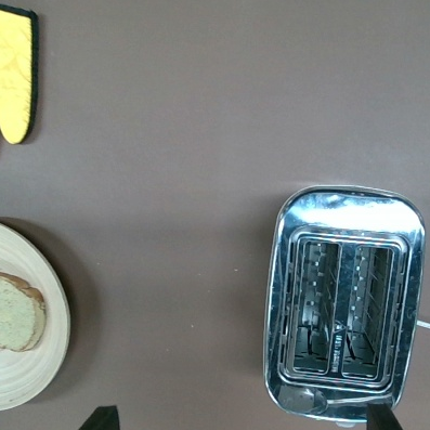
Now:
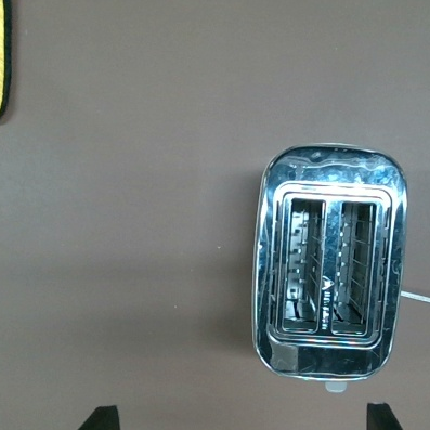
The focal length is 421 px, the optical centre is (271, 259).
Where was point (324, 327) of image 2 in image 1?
[334, 370]
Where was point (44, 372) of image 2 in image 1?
[66, 382]
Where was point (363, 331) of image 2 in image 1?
[374, 375]
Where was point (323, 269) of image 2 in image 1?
[335, 312]
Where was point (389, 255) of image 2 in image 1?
[404, 300]
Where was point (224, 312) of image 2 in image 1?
[240, 333]
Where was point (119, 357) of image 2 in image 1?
[137, 372]
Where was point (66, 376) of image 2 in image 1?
[87, 387]
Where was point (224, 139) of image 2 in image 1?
[244, 162]
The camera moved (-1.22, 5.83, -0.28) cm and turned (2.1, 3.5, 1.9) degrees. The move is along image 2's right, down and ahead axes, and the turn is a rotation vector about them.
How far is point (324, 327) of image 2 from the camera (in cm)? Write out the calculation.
Same point in image 1: (334, 370)
Lens distortion: small
Without the rotation = (334, 370) rotated by (-2.1, -3.5, -1.9) degrees = (312, 384)
Disparity in y = 384 - 327 = 57 px
Pixels from centre = 384 - 259 = 125 px
Depth = (focal length * move down - pixels from centre * move ahead) / disparity = (421 * 5.83 - 125 * (-0.28)) / 57 = (2454.43 - (-35)) / 57 = 2489.43 / 57 = 43.7 cm
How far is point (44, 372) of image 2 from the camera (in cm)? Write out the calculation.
Same point in image 1: (66, 382)
Lens distortion: small
Without the rotation = (66, 382) rotated by (-2.1, -3.5, -1.9) degrees = (35, 411)
Disparity in y = 411 - 372 = 39 px
Pixels from centre = 411 - 259 = 152 px
Depth = (focal length * move down - pixels from centre * move ahead) / disparity = (421 * 5.83 - 152 * (-0.28)) / 39 = (2454.43 - (-42.56)) / 39 = 2496.99 / 39 = 64.0 cm
